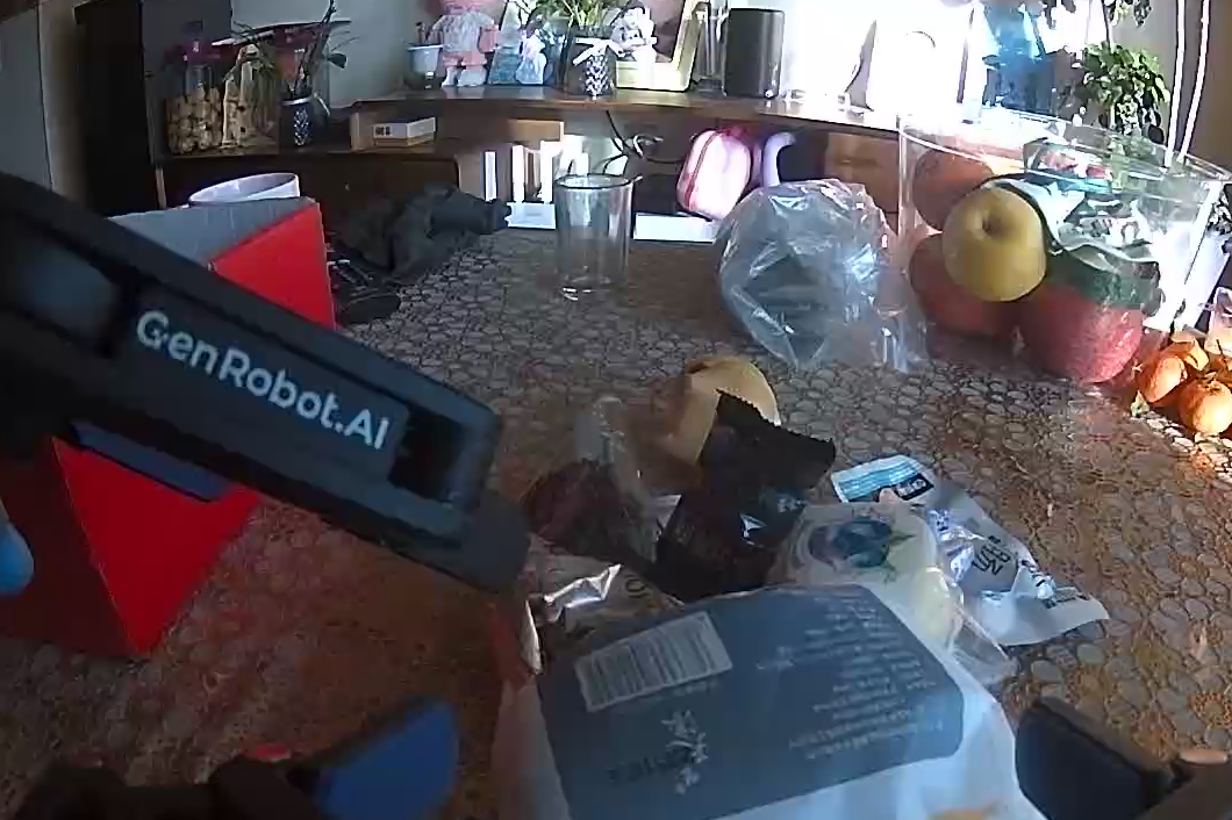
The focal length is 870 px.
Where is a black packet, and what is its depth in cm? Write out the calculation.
Location: (761, 470)
Opposite edges: (690, 489), (787, 536)
Size in pixels = sqrt((787 - 690)**2 + (536 - 489)**2) = 108 px
Physical size ~ 3.5 cm
Distance = focal length * physical size / size in pixels = 870 * 3.5 / 108 = 28.2 cm
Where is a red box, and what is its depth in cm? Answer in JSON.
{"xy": [122, 549], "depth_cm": 23.4}
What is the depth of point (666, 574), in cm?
28.7
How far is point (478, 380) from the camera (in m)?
0.45
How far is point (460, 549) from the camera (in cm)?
10.7
